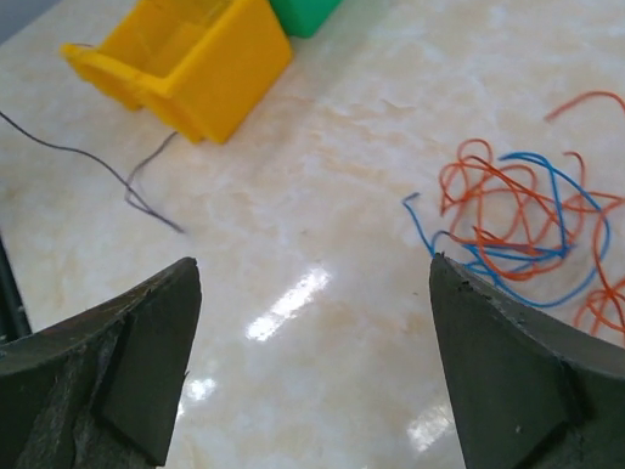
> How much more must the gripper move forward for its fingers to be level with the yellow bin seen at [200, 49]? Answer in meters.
0.204 m
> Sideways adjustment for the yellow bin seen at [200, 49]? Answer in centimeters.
left: 8.1 cm
